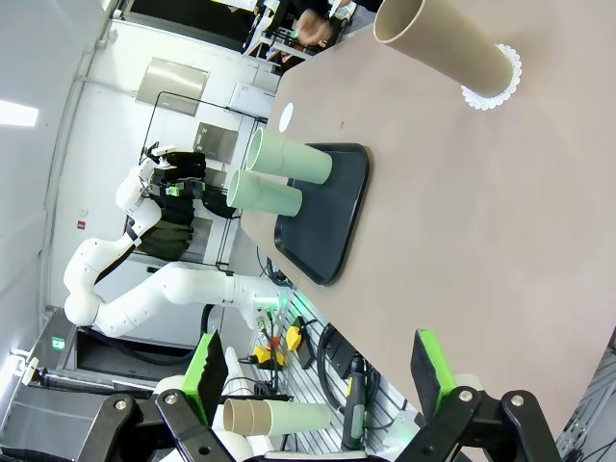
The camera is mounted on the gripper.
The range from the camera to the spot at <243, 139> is 437 centimetres.
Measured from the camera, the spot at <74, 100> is 325 centimetres away.
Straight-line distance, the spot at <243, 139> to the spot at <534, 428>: 462 centimetres.
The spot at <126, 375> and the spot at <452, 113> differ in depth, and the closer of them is the spot at <452, 113>.
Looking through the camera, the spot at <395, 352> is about 44 centimetres away.
